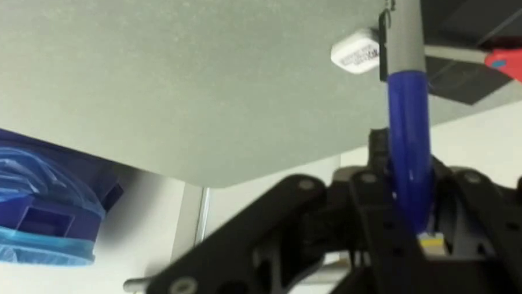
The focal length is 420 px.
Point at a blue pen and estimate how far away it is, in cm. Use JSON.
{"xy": [405, 39], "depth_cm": 14.1}
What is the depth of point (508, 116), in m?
0.902
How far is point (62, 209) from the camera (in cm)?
135.3
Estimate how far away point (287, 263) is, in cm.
11.9
